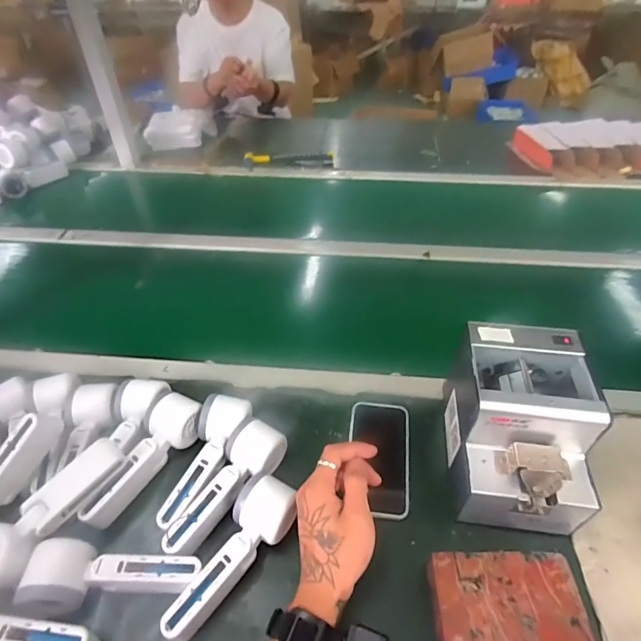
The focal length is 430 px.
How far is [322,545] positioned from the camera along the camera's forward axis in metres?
0.382

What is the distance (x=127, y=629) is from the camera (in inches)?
16.24

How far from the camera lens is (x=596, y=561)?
444mm

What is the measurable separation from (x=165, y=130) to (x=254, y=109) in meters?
0.443

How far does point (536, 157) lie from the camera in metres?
1.105

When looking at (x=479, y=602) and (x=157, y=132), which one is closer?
(x=479, y=602)

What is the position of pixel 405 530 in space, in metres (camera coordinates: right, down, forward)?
(0.093, 0.230, 0.466)

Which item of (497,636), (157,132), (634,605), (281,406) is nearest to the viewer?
(497,636)

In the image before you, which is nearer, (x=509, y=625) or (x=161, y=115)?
(x=509, y=625)

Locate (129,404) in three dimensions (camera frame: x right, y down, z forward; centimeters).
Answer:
(-24.0, 10.5, 53.6)

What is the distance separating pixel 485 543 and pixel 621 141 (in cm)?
113.2

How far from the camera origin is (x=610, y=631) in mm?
401

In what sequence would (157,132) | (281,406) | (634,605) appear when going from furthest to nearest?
1. (157,132)
2. (281,406)
3. (634,605)

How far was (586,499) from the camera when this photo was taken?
1.367 ft

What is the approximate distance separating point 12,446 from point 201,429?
19.0 centimetres

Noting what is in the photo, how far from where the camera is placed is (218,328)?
0.898 metres

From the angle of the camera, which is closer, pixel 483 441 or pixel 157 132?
pixel 483 441

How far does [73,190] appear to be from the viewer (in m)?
1.146

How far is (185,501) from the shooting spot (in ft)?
1.505

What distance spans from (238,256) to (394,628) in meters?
0.700

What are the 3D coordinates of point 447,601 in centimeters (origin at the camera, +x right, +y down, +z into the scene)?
(11.4, 25.3, 38.5)

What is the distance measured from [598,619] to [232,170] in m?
1.082

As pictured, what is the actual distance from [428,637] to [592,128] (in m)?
1.249
